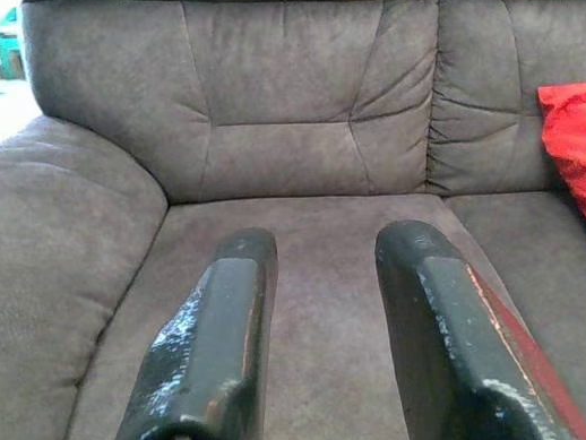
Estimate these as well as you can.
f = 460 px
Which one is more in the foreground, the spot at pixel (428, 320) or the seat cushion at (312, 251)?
the spot at pixel (428, 320)
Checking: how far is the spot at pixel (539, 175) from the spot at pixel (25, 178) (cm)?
77.0 cm
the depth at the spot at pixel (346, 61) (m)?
0.716 m
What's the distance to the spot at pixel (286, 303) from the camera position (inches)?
20.4 in
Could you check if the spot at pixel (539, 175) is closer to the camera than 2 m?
yes
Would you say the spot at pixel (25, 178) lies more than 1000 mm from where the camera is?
no
